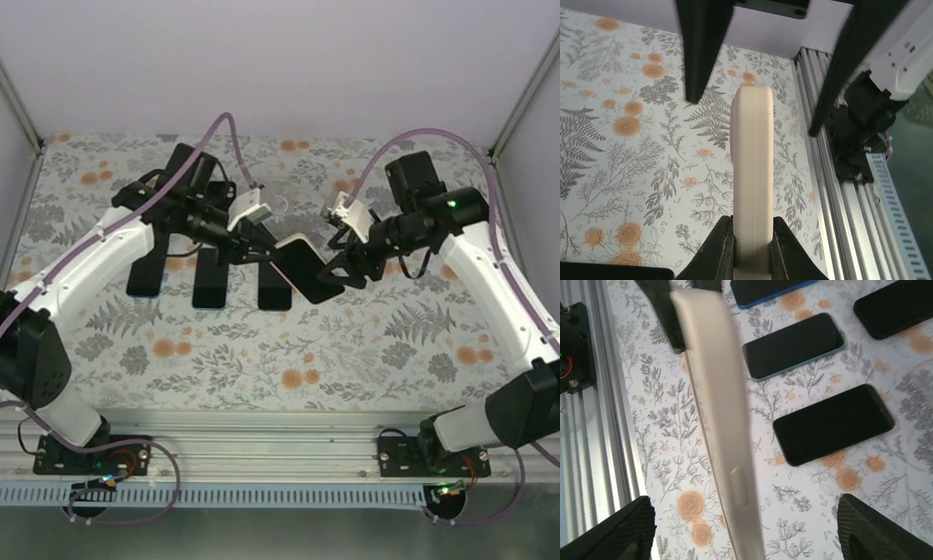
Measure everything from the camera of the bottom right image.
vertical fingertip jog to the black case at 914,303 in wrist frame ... Up by 7.3 cm.
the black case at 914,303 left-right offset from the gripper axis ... Right by 24.2 cm.
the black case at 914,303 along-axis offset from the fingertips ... 34.0 cm.
